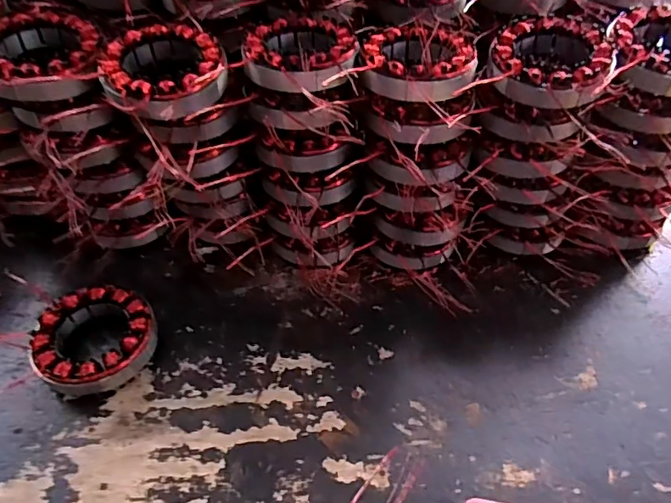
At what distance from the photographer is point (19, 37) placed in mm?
389

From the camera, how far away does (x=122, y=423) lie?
0.381 meters

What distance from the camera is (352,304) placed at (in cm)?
45.1

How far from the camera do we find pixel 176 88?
0.353m

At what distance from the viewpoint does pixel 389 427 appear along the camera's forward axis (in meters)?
0.377

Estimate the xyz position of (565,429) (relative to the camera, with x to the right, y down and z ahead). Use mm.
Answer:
(170, 131, 371)

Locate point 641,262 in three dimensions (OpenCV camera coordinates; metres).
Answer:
(0.291, 0.011, 0.472)

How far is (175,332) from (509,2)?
16.15 inches

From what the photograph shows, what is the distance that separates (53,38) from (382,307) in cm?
33.9

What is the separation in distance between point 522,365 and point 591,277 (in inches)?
4.45

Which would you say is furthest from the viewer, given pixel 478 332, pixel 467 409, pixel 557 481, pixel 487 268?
pixel 487 268

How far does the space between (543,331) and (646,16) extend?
0.265 meters

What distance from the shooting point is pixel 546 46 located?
39.2 centimetres

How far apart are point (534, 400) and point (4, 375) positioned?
41.1cm

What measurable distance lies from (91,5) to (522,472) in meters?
0.533

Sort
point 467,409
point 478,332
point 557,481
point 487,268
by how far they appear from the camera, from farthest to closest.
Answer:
point 487,268 → point 478,332 → point 467,409 → point 557,481

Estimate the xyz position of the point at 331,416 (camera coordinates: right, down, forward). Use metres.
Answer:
(-0.003, 0.123, 0.384)

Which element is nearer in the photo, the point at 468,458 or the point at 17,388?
the point at 468,458

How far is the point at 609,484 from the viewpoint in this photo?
34.4cm

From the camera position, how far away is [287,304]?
45.3 centimetres

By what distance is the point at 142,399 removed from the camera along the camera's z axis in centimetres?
39.5

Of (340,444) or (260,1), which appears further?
(260,1)

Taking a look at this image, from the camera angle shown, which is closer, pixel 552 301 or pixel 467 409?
pixel 467 409
